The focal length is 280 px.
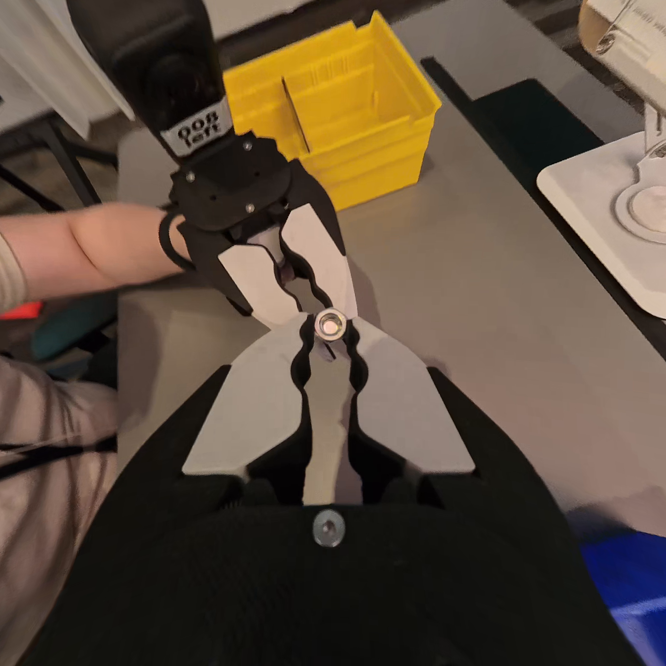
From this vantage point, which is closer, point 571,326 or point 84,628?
point 84,628

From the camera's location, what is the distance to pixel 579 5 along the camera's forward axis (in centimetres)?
155.6

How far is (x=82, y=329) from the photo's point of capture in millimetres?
544

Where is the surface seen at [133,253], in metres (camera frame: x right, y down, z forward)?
(-0.222, -0.089, 0.310)

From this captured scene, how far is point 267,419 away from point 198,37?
0.14 meters

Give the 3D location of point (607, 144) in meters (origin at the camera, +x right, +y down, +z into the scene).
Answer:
(0.346, -0.237, 0.352)

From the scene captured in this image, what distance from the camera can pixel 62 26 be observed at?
151.2cm

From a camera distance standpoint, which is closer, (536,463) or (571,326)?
(536,463)

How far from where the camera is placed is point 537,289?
0.31 metres

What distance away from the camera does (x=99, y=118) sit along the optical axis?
6.701ft

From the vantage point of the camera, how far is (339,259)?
170mm

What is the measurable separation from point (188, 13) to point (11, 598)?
470 mm

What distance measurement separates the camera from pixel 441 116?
42.5 centimetres

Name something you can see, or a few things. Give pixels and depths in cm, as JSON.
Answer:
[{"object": "nut", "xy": [330, 326], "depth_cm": 14.5}, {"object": "yellow bin", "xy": [360, 144], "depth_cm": 30.4}]

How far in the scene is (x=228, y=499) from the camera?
0.06 metres

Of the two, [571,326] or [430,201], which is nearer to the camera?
[571,326]

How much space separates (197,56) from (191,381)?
1.032 feet

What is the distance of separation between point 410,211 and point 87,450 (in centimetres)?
52.5
